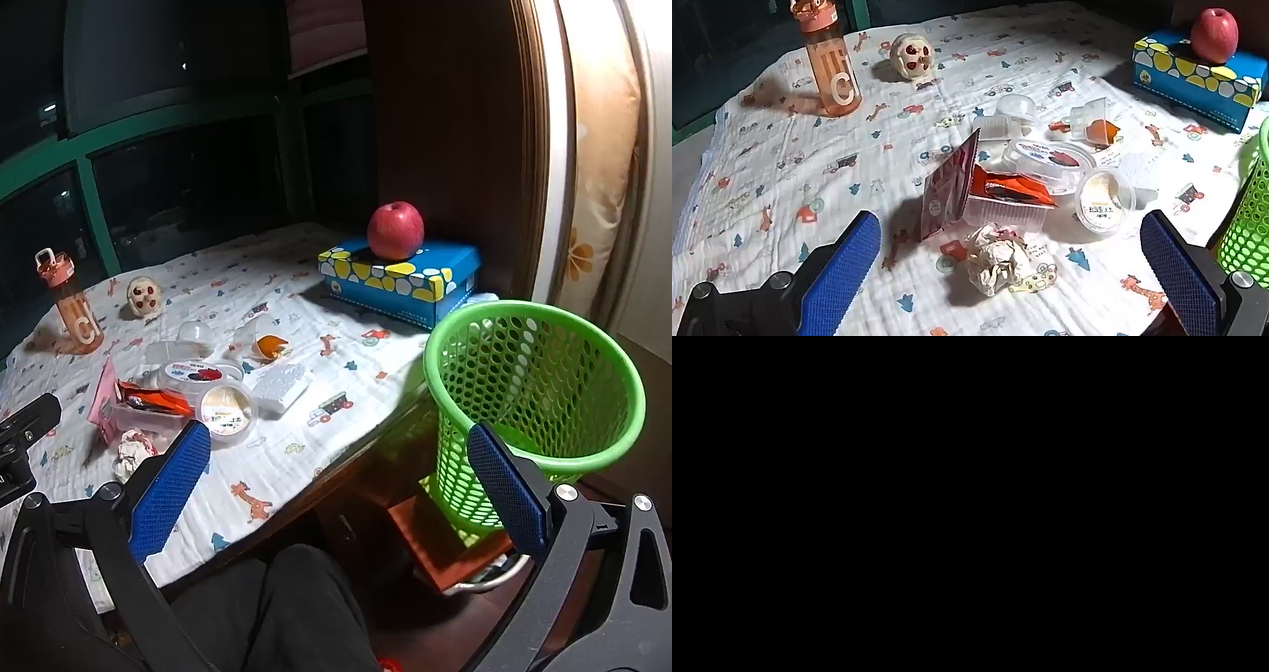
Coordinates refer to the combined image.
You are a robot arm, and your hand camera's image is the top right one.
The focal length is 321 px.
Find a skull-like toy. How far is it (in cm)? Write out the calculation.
Position in the image: (912, 56)
Edges: (911, 33), (911, 82)
Size in the image = 82 - 33 = 49 px
Physical size: about 9.2 cm
Depth = focal length * physical size / size in the image = 321 * 9.2 / 49 = 60.3 cm
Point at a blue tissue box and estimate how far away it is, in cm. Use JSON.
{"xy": [1198, 76], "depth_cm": 42.4}
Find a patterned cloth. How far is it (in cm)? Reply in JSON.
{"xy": [904, 316], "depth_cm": 24.3}
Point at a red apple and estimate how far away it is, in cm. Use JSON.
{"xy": [1214, 35], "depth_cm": 38.9}
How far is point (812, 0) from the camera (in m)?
0.393
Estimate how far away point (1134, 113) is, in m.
0.477
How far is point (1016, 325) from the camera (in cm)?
23.4
